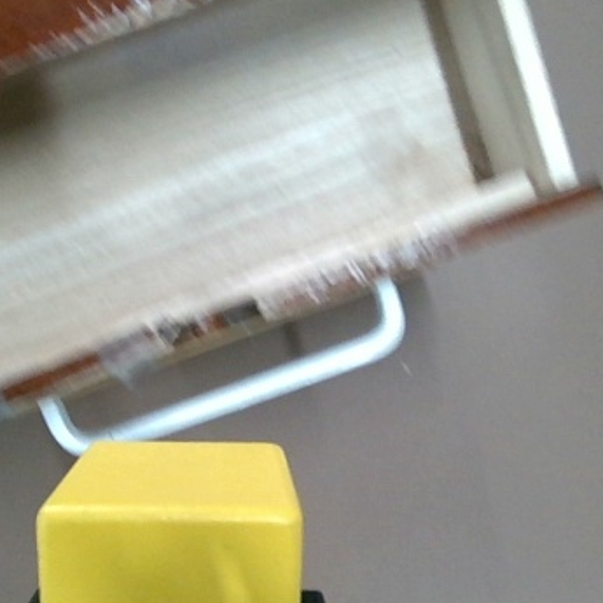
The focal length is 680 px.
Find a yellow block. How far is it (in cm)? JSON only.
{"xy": [166, 540], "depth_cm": 12.5}
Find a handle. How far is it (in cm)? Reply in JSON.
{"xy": [381, 339], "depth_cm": 30.0}
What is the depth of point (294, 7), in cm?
31.6
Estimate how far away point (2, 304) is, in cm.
32.9
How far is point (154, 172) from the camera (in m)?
0.324
